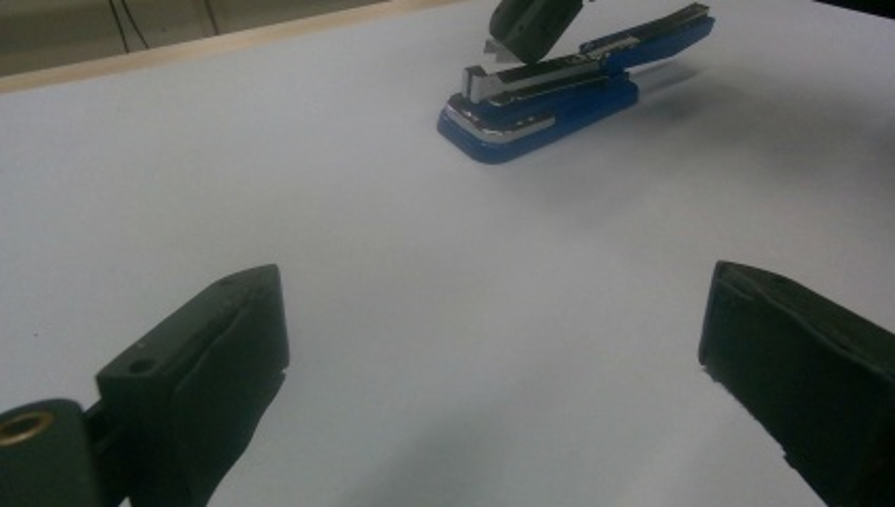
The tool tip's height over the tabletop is 2.3 inches.
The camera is 5.7 inches above the tabletop.
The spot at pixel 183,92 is 0.0 inches above the tabletop.
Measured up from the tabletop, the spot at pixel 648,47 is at 1.1 inches.
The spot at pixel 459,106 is 0.7 inches above the tabletop.
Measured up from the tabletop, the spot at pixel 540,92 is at 0.9 inches.
